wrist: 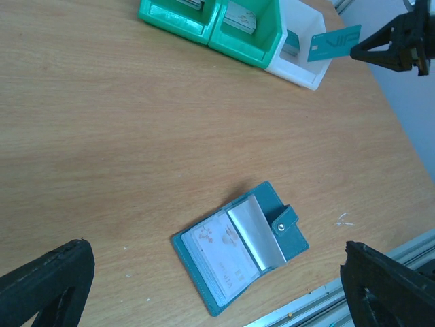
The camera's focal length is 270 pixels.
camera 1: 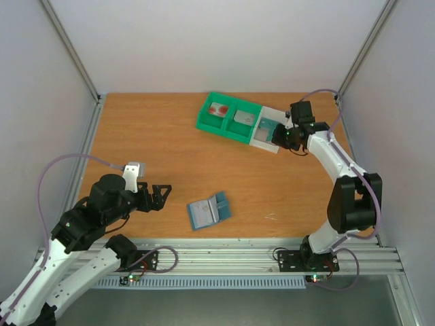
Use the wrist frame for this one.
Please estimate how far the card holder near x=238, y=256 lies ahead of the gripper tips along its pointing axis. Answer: The card holder near x=238, y=256: 17.8 centimeters.
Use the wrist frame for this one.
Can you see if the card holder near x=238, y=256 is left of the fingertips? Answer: No
